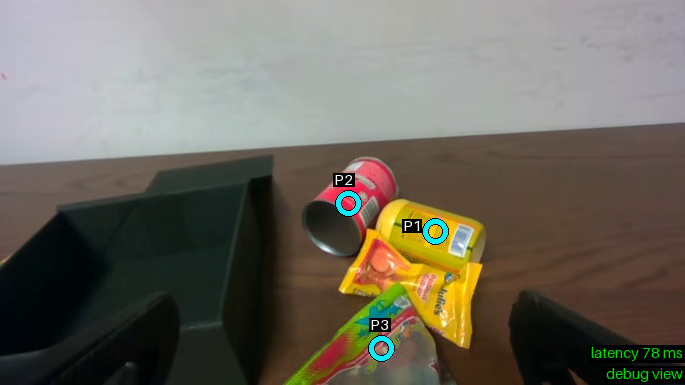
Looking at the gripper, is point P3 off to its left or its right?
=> right
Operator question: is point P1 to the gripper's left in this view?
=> no
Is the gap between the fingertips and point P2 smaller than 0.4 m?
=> yes
